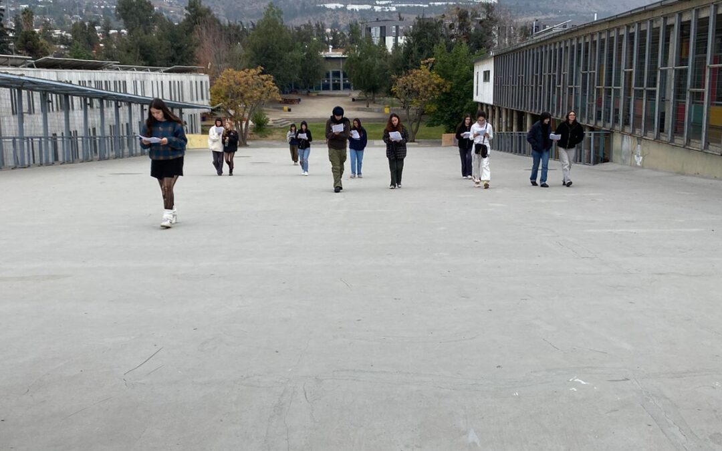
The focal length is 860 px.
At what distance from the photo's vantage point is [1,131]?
3091 cm

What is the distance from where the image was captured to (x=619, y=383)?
16.2 feet

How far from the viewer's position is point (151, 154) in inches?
470

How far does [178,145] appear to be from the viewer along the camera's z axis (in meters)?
11.8

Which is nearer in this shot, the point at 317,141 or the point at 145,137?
the point at 145,137

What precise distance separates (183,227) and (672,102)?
1630cm

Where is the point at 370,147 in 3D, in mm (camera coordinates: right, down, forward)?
(601, -5165, 57594)

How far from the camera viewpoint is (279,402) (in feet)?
15.4

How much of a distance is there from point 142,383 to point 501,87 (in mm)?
59013

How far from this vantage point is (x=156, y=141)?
11.7m

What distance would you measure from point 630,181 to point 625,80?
10.4m

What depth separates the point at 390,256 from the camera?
927cm

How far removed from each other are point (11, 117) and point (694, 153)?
998 inches

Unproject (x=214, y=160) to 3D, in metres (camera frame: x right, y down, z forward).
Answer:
(-4.00, -1.77, 23.56)

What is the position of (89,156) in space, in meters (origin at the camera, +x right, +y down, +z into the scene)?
(-10.35, -2.66, 33.03)

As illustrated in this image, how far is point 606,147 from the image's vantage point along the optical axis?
30.2 m

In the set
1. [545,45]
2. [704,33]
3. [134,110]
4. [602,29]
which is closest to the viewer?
[704,33]

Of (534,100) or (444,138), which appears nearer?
(534,100)

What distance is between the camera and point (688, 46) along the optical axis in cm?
2262

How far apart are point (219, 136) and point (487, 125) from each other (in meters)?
8.78

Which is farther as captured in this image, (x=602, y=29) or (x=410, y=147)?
(x=410, y=147)

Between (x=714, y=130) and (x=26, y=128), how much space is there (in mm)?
28093

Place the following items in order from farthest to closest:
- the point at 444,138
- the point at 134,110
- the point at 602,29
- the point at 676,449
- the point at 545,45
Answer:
the point at 444,138 → the point at 134,110 → the point at 545,45 → the point at 602,29 → the point at 676,449
